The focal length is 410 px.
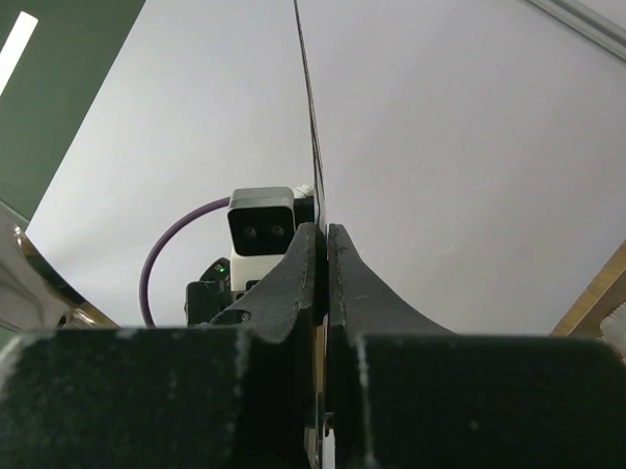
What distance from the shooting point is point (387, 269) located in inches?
28.74

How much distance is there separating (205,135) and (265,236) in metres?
0.543

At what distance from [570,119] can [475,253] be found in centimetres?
28.2

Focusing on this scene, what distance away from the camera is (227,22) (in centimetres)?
75.7

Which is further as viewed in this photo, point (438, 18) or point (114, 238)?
point (114, 238)

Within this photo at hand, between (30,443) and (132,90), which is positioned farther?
(132,90)

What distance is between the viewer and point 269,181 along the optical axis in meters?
0.752

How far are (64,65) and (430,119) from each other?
0.702 meters

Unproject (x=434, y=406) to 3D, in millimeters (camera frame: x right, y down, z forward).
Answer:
(10, 15, 34)

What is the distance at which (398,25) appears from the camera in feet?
2.371

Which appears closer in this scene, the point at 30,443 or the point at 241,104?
the point at 30,443

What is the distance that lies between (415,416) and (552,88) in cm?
81.4

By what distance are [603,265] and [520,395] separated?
2.633 feet

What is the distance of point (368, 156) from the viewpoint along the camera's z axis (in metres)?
0.735

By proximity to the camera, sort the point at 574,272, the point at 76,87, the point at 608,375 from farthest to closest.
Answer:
the point at 76,87
the point at 574,272
the point at 608,375

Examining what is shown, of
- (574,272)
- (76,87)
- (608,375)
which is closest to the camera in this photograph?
(608,375)

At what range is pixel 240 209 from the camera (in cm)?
28.3

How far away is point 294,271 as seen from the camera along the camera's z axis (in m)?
0.103

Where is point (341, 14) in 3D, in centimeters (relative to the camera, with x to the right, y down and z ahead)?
(5.1, -40.4, 73.5)

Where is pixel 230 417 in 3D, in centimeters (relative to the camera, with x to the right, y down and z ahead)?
(-0.7, 1.5, 3.4)

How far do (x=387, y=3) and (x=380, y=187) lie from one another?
33.3cm

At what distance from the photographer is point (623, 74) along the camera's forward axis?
2.195 feet

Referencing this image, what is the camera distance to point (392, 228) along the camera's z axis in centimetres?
72.9
